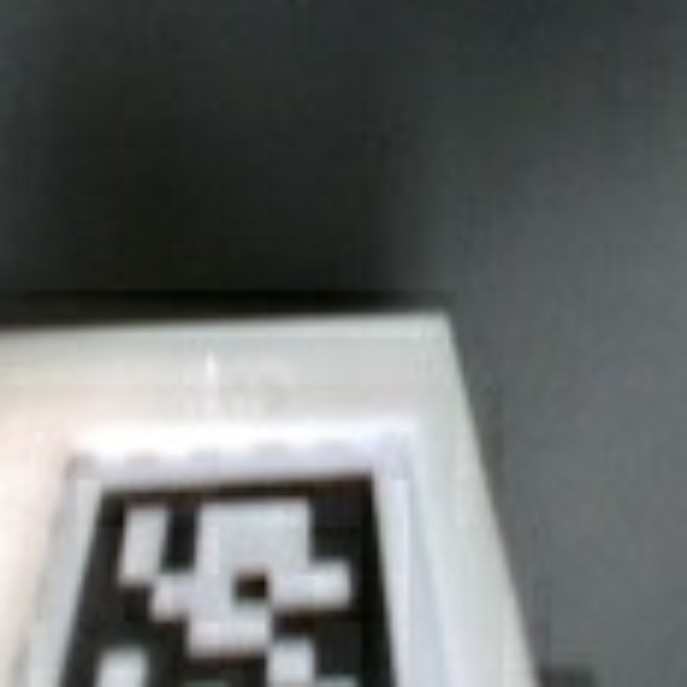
Tell me how far it is between the spot at pixel (x=571, y=287) and the spot at pixel (x=198, y=62). Answer in cm. Round it. Tell me briefly. -> Around 4 cm.
From the camera's point of view, is the spot at pixel (x=541, y=328) more than 6 cm away? Reply YES or NO. -> YES.
How far do you reckon the spot at pixel (x=310, y=8) is from the spot at pixel (x=559, y=216) in cm? Round it. Tell me briefly. -> approx 3 cm
How far into the scene is the spot at pixel (x=595, y=216), counting from the camera in cm? Round it. Tell me briefly. -> 10 cm or so.
